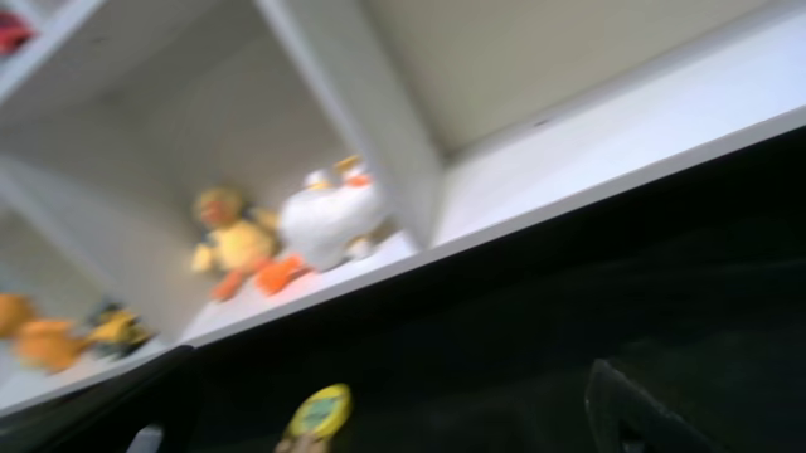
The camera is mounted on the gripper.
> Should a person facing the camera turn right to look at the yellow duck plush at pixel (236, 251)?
yes
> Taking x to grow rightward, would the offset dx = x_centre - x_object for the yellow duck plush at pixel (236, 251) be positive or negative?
positive
